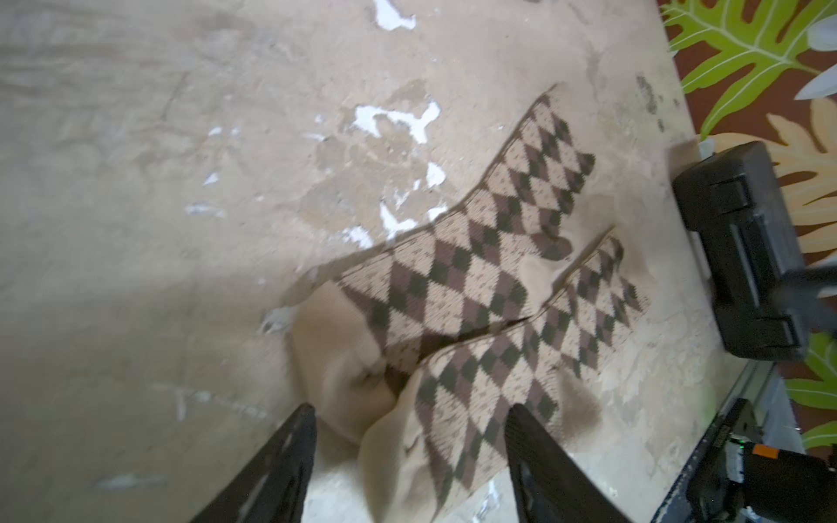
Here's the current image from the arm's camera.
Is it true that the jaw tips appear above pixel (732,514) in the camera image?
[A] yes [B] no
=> [A] yes
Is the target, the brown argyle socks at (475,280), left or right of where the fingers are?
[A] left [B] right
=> [B] right
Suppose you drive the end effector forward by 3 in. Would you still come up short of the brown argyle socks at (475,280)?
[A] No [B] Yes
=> [B] Yes
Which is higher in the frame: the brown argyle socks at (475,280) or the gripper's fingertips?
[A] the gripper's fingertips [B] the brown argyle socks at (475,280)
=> [B] the brown argyle socks at (475,280)
